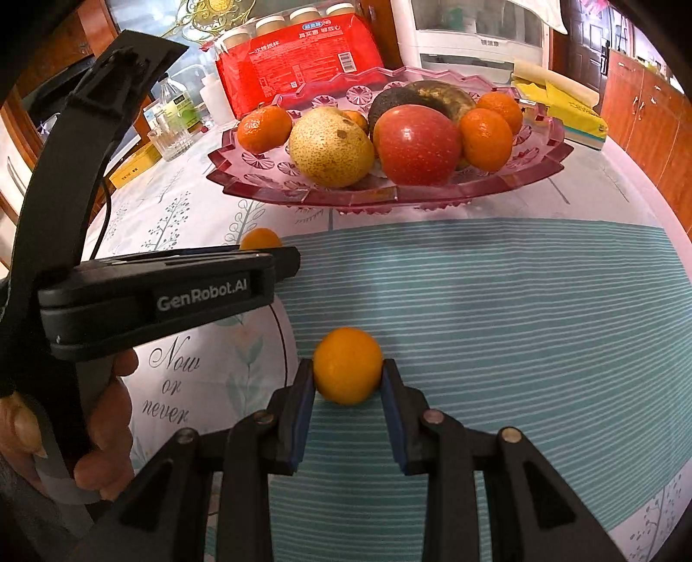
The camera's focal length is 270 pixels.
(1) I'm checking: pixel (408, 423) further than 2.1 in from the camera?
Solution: yes
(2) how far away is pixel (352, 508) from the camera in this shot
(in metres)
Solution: Depth: 0.097 m.
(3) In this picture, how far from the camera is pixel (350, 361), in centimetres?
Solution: Somewhere near 10.7 cm.
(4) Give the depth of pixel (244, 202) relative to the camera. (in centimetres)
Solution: The depth is 23.5 cm.
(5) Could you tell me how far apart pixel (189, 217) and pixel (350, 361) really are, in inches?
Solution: I'd say 10.1 in.
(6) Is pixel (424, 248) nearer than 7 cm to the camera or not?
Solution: no
